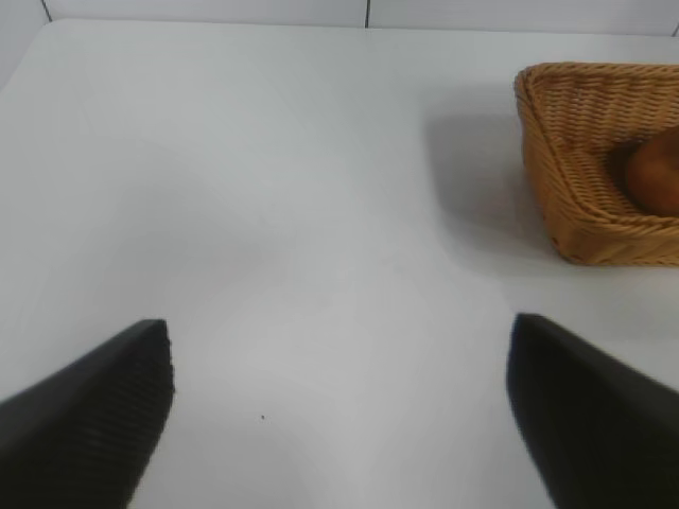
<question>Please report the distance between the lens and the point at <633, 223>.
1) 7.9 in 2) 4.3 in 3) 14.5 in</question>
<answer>3)</answer>
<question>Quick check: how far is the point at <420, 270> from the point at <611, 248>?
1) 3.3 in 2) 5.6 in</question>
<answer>2)</answer>
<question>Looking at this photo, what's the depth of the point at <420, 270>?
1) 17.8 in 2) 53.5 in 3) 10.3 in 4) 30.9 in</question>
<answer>1)</answer>
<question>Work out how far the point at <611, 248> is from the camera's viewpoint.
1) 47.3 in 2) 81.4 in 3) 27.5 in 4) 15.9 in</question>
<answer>4)</answer>
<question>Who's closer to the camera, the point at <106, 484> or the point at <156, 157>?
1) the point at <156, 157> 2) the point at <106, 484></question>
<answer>2)</answer>
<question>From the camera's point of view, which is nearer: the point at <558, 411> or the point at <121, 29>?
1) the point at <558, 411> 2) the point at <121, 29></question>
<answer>1)</answer>
